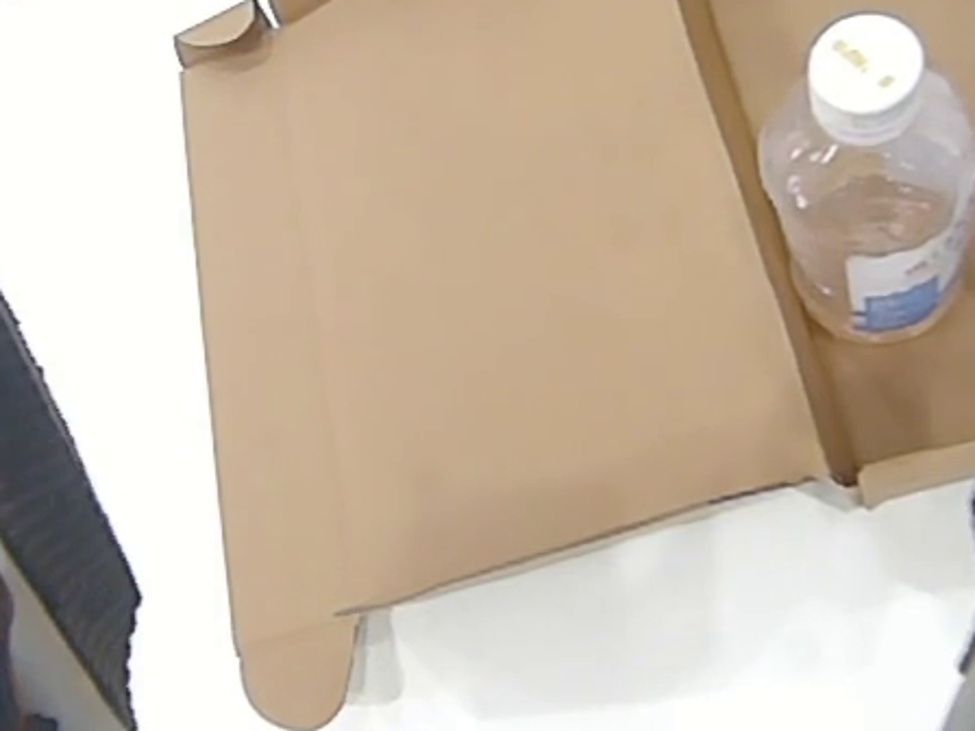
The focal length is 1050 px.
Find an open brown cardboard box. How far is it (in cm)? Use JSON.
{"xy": [414, 181], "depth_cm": 48.0}
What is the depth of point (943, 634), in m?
0.398
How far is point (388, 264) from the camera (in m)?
0.475
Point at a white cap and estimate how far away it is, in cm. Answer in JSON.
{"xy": [867, 70], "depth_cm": 27.3}
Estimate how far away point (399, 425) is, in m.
0.451
